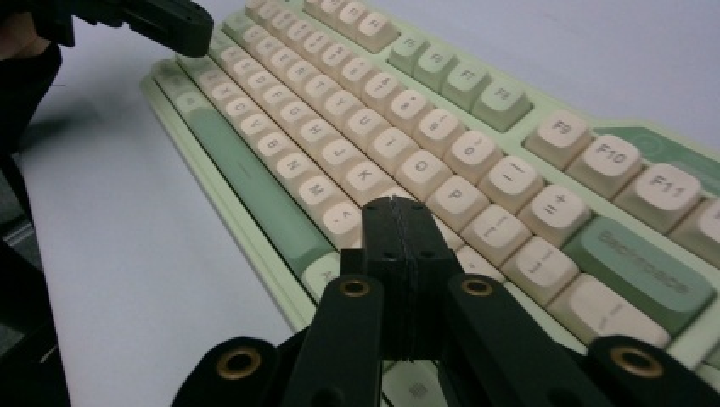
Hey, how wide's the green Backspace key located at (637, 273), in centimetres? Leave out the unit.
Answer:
1.8
